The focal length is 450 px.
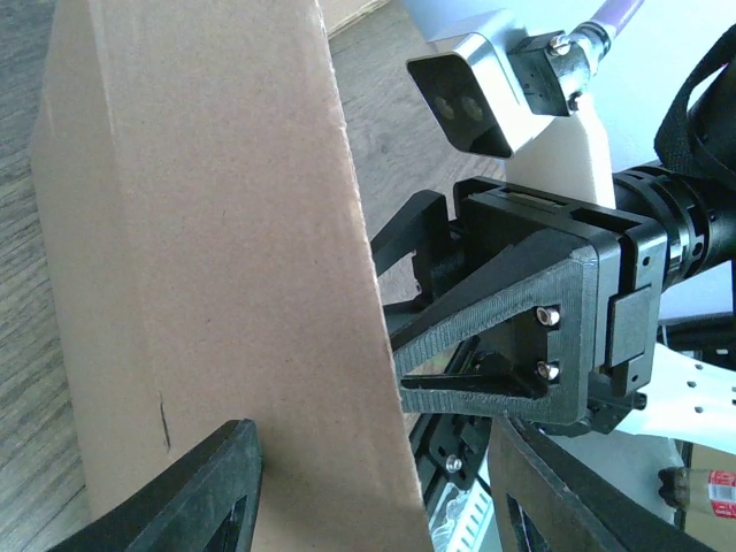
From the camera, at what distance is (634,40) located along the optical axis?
47.3cm

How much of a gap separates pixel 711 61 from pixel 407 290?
0.291 m

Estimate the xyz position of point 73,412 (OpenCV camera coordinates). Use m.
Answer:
(-0.163, 0.072, 0.243)

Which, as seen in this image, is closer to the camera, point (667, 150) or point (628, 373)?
point (628, 373)

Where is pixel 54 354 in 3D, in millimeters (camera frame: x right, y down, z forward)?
(-174, 41, 244)

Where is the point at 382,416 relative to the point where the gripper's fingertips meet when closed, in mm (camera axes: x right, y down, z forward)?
(1, -11, -18)

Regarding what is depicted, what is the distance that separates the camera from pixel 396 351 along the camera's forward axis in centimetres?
13.4

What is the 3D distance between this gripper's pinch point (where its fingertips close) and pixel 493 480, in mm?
26

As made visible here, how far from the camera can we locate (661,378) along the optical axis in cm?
33.0

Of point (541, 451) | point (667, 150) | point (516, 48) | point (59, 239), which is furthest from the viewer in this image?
point (59, 239)

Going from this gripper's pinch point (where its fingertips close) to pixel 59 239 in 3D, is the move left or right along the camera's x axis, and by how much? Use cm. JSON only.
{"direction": "left", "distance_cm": 15.1}

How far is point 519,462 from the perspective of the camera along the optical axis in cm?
7.6

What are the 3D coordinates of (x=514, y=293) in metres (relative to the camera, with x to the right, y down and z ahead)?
(0.041, 0.004, 0.131)

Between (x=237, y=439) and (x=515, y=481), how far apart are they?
0.050 metres

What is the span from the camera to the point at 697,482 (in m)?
0.658

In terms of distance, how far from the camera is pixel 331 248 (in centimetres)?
8.0

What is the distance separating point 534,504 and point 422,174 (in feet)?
1.400

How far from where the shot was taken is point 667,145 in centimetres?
18.2

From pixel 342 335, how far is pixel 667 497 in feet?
2.718

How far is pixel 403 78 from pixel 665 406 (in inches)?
15.24

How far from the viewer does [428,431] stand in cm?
40.3

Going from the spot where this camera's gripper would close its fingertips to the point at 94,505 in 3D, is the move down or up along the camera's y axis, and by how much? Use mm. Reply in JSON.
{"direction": "down", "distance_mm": 81}

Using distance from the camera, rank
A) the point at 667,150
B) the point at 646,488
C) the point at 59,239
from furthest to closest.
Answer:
the point at 646,488 > the point at 59,239 > the point at 667,150

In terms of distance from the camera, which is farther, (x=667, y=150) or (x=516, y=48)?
(x=667, y=150)

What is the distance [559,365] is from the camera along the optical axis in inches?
5.59

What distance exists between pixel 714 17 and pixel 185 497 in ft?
1.918

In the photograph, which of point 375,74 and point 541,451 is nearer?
point 541,451
